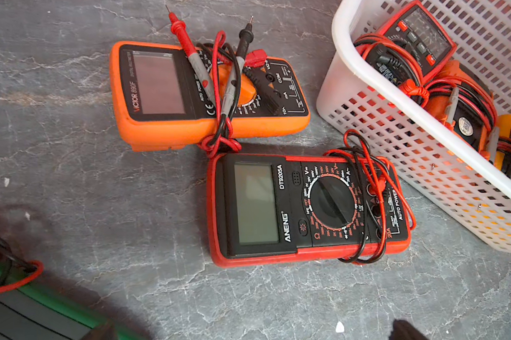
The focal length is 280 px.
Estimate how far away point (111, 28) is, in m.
0.27
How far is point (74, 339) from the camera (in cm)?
16.7
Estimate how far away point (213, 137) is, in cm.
21.7
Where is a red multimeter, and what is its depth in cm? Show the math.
Position in the image: (288, 211)
Opposite edges: (289, 156), (297, 261)
Span in pixels = √((297 − 289)² + (261 − 156)²) = 105 px
Actual span ≈ 8.4 cm
Distance from the camera = focal length × actual span ÷ span in pixels = 280 × 8.4 ÷ 105 = 22.4 cm
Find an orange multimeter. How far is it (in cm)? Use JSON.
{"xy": [163, 104], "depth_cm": 21.1}
